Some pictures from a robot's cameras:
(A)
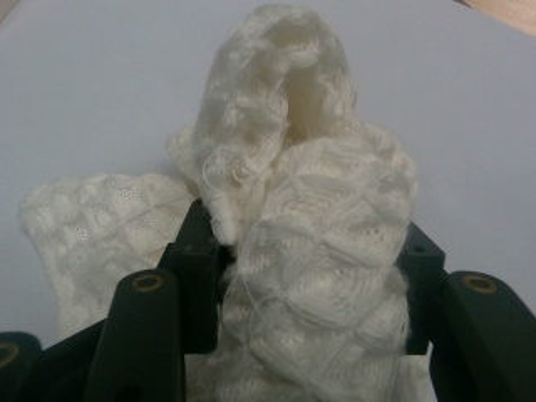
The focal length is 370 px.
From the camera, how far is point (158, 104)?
153 mm

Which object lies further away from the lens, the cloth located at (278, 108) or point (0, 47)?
Point (0, 47)

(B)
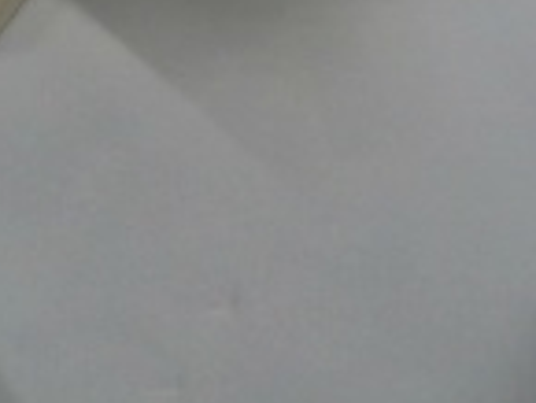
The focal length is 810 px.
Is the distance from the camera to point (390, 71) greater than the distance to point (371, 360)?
Yes

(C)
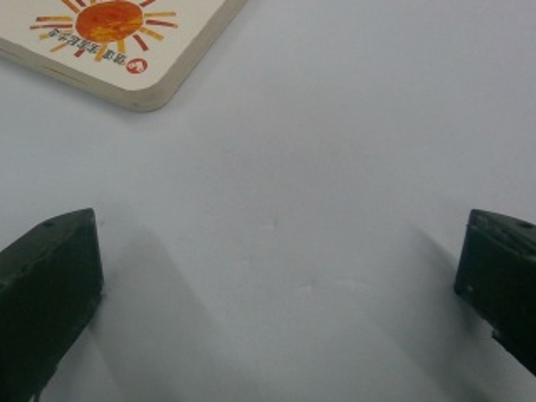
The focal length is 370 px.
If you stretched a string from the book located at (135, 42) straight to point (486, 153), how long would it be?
120 mm

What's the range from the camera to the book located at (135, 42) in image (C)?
119 mm

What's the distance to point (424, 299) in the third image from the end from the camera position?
77 mm

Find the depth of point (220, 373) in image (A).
76 mm

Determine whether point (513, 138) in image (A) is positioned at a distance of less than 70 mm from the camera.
No

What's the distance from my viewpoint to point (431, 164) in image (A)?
149 mm

